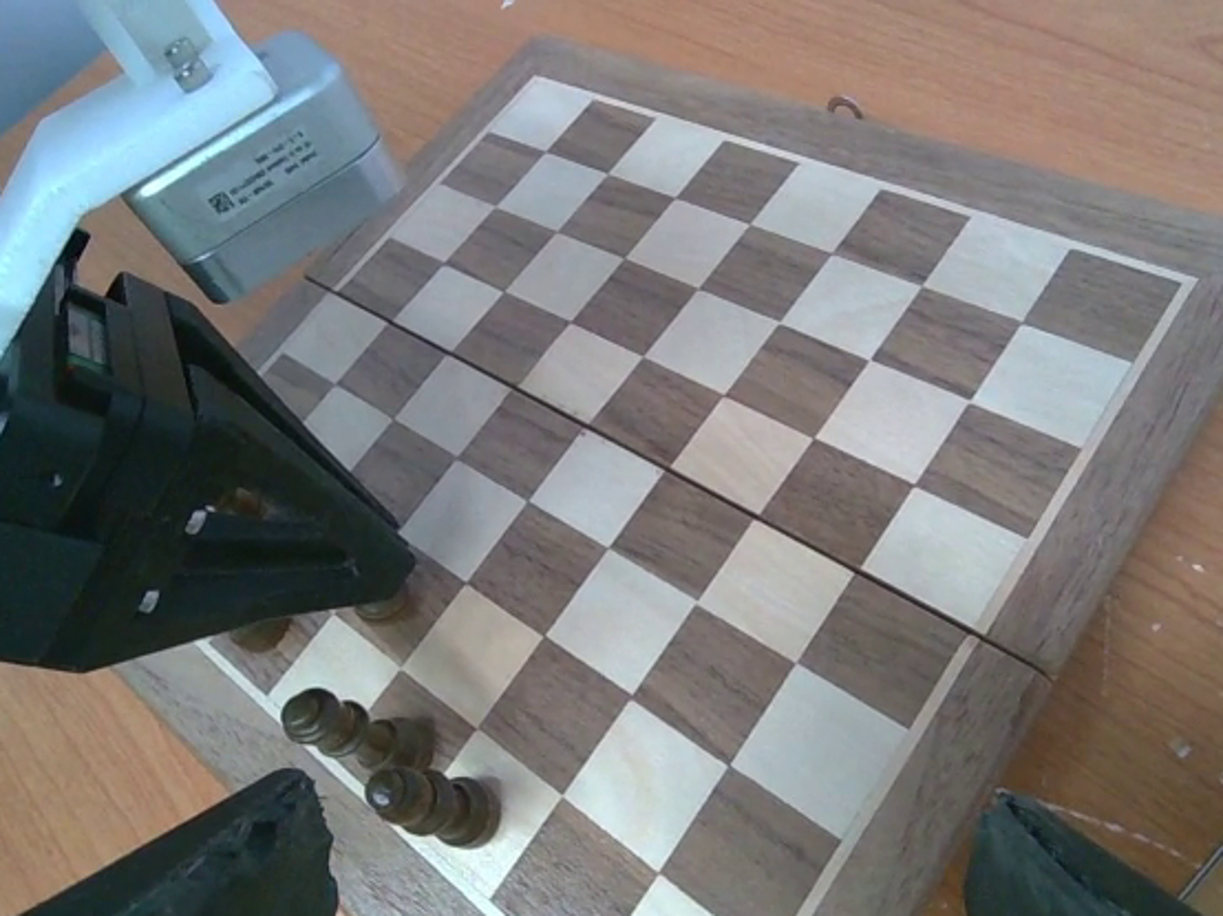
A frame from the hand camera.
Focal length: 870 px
<question>So how far away from us is the dark brown pawn located at (455, 811) in this picture? Reply in plain English.</question>
<answer>Maybe 20.3cm.</answer>
<question>Depth estimate for the board located at (769, 420), please. Reply in plain English.</question>
<answer>It's 24.6cm away.</answer>
<question>To pick up the dark brown pawn located at (455, 811), how wide is it across? Reply in plain English.</question>
<answer>1.4cm or so.</answer>
